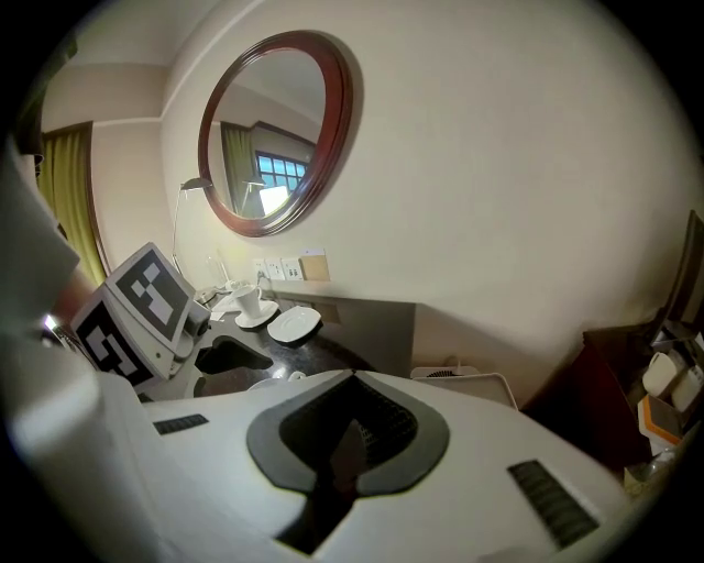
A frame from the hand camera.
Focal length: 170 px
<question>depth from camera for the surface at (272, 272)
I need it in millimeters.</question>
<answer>645 millimeters.</answer>
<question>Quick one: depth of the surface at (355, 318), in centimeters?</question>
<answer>45.4 centimeters.</answer>
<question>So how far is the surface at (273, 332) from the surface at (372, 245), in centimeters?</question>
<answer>36.5 centimeters.</answer>
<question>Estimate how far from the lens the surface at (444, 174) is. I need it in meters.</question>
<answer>0.310 meters.</answer>
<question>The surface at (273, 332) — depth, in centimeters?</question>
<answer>41.7 centimeters.</answer>
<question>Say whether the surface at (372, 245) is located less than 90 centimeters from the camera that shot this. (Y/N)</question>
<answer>Y.</answer>
